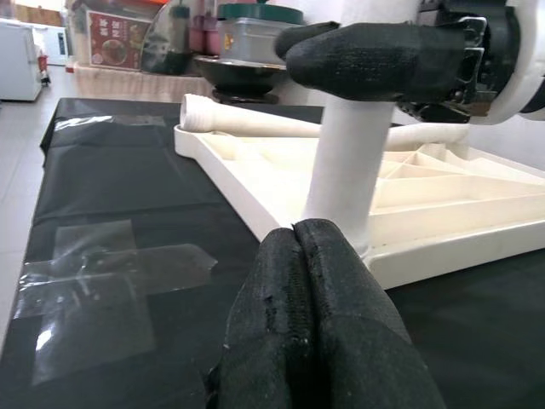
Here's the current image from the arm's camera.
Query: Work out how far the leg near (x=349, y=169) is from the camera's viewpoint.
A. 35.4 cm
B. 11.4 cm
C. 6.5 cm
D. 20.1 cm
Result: D
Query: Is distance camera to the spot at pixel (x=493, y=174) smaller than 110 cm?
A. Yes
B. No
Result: A
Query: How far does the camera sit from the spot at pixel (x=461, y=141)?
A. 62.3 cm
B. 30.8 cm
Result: A
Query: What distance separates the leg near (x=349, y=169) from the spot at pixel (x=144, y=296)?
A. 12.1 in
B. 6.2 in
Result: B
